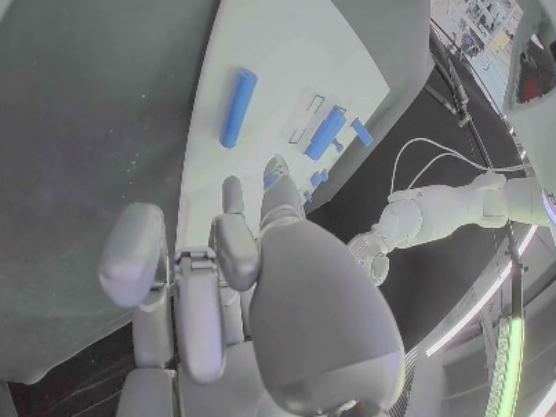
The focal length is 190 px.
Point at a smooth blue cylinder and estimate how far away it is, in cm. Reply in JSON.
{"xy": [246, 80], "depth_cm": 10.5}
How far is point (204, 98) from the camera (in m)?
0.110
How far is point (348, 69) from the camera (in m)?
0.181
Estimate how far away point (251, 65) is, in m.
0.112
